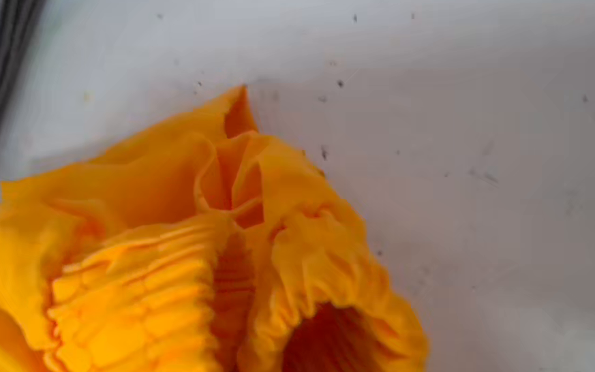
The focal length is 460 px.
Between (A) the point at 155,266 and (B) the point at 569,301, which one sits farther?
(B) the point at 569,301

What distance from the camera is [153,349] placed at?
0.298 ft

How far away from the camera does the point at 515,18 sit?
0.20 metres

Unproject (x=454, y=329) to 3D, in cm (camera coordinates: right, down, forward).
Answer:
(6.0, 5.4, 18.2)

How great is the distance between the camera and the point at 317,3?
0.24 metres

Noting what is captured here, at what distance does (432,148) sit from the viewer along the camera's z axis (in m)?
0.20

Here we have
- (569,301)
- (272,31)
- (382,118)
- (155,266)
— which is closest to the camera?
(155,266)

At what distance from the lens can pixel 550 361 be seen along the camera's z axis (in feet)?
0.55

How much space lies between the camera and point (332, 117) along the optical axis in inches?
8.77

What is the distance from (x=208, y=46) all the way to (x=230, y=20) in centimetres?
1.7

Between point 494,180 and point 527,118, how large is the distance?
2.4cm

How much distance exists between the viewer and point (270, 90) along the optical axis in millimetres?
239

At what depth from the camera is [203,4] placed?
0.882 feet

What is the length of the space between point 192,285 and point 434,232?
127mm

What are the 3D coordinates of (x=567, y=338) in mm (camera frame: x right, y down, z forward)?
(94, 52, 168)

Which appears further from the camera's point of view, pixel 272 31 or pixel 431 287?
pixel 272 31

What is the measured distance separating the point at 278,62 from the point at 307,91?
24 mm

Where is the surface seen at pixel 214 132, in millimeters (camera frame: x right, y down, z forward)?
(-42, -23, 225)

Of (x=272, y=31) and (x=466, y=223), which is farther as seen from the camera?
(x=272, y=31)

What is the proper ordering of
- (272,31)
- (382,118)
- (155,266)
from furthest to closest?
(272,31) → (382,118) → (155,266)

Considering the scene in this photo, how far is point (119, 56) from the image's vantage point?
0.946 ft

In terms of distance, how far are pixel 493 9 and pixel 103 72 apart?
0.719ft

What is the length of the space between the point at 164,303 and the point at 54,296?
36 mm
